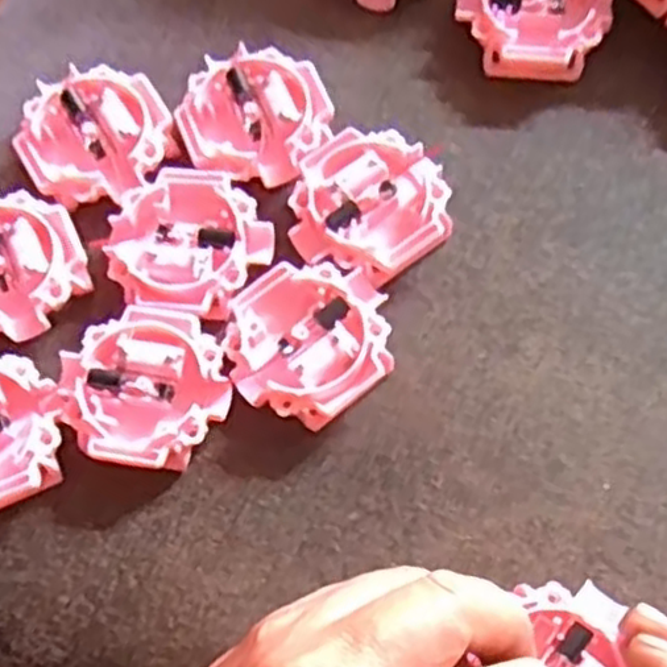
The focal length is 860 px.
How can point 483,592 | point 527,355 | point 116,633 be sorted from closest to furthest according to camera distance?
point 483,592 → point 116,633 → point 527,355

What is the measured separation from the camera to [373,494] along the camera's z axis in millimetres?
275

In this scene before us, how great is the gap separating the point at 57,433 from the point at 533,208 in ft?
0.59

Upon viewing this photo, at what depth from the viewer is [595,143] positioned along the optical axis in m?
0.32

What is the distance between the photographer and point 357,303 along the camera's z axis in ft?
0.95

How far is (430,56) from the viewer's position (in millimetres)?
345

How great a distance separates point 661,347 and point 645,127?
3.42 inches

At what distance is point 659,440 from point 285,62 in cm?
18.8

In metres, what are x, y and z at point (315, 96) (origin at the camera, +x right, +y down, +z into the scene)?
(-0.005, -0.082, 0.324)

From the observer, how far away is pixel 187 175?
1.037 ft

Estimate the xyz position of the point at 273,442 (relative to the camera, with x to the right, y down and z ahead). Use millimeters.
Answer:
(-20, 37, 285)

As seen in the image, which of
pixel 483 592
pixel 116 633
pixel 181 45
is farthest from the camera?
pixel 181 45

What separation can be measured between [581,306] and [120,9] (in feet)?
0.71

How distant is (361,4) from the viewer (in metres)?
0.35

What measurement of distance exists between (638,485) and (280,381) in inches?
4.75

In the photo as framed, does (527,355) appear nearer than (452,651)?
No

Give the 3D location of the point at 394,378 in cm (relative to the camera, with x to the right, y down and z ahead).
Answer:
(2.1, 1.6, 28.9)

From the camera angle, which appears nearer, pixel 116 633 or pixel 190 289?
pixel 116 633

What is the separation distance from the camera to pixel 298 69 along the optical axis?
1.080ft

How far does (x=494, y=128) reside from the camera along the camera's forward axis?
32.9cm

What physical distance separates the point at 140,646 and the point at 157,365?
9.0cm

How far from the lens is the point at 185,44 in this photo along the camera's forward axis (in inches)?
14.10

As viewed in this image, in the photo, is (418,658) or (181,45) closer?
(418,658)
